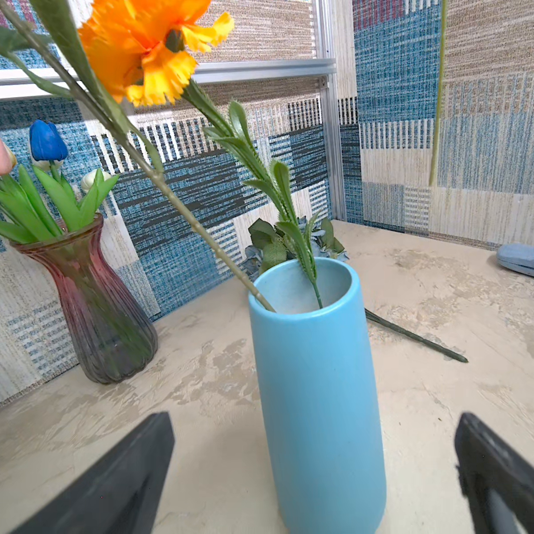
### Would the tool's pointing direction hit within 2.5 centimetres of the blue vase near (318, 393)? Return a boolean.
false

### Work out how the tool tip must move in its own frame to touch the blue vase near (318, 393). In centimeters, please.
Measured from the fingertips in the gripper's own frame, the blue vase near (318, 393) lies 0.6 centimetres right, 5.6 centimetres down and 6.1 centimetres forward.

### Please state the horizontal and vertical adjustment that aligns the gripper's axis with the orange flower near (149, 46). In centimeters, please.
The offset is 6.8 centimetres left and 10.6 centimetres up.

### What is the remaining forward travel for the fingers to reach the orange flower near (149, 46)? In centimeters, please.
Still 9.4 centimetres.

